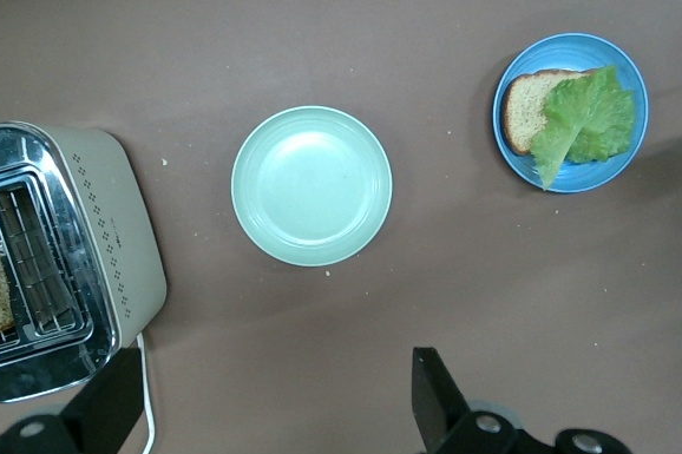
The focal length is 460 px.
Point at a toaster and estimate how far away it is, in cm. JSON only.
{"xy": [51, 191], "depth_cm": 40.2}
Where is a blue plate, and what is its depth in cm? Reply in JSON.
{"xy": [578, 52], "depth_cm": 57.7}
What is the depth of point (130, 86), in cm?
57.6
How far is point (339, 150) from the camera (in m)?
0.579
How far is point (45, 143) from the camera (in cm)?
40.4
